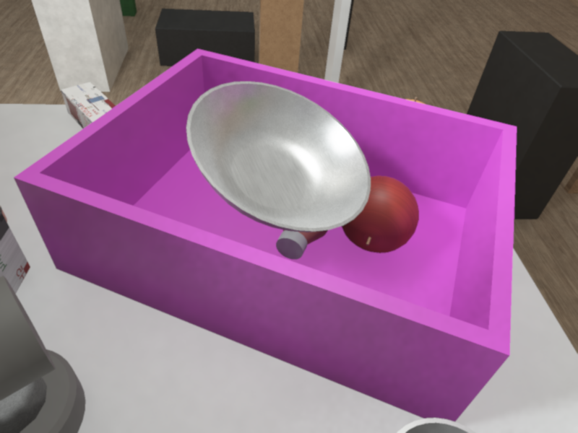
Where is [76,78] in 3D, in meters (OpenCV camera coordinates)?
(-1.165, -0.758, 2.402)

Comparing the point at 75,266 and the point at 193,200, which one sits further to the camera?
the point at 193,200

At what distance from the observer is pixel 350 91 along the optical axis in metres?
0.517

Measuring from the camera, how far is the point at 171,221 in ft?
1.123

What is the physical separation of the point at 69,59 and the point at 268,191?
7.785 ft

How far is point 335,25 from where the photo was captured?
2157 mm

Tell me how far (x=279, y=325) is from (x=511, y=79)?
1767 mm

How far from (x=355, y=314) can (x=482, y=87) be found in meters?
1.944

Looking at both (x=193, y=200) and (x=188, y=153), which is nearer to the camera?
(x=193, y=200)

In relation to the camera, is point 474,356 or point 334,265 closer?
point 474,356

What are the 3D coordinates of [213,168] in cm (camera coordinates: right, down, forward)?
(-6.8, -4.3, 39.4)

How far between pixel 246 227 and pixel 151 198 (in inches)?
4.90

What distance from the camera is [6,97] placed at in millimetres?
2363

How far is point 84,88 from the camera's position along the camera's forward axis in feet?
2.104

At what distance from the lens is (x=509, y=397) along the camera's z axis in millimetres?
383

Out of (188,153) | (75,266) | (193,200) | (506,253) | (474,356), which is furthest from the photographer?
(188,153)

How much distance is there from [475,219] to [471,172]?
0.273ft

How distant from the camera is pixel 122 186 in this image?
1.607ft

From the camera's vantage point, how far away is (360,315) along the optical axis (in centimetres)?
30.8

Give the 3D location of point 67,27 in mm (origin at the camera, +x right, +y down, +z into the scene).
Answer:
(-1118, -957, 2214)

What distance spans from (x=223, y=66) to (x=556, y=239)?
5.867 ft

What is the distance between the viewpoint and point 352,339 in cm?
33.1

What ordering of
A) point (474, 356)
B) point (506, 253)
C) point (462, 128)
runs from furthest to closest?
point (462, 128), point (506, 253), point (474, 356)
